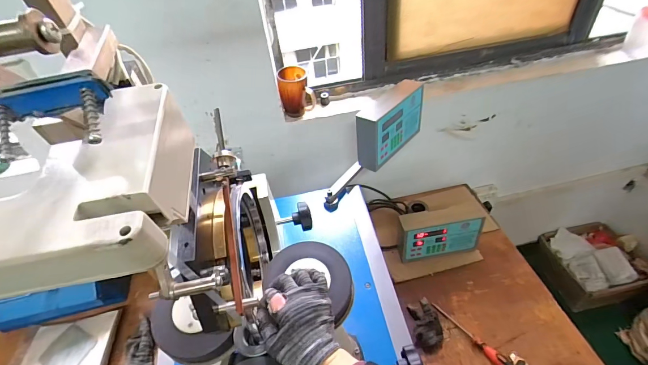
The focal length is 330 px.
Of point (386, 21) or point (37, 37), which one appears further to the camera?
point (386, 21)

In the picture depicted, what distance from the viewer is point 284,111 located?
2.984 ft

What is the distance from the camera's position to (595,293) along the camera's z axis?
51.16 inches

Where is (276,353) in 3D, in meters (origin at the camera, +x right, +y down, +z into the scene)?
(-0.059, 0.213, 0.416)

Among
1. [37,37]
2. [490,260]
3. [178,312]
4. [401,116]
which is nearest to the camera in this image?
[37,37]

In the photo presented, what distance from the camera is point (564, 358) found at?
2.537 feet

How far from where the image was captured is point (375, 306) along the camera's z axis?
0.691 meters

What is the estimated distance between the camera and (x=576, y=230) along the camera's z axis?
1472 mm

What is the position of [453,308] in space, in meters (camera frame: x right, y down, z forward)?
(0.345, 0.333, 0.888)

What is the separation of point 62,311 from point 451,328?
100.7cm

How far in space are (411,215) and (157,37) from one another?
0.744m

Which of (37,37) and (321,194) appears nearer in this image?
(37,37)

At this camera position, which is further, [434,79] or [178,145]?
[434,79]

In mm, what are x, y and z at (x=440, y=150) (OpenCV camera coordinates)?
(379, -104, 1084)

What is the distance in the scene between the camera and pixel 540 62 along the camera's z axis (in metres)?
1.014

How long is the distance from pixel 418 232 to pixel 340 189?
0.267m

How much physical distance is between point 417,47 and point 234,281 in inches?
31.80

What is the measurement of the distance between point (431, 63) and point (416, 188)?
410 mm

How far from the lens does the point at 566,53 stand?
101.9 cm

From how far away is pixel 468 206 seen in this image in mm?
975

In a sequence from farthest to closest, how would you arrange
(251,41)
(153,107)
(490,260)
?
(490,260) > (251,41) > (153,107)

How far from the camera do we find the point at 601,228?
1504 millimetres

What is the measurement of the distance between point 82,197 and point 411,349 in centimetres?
55.4
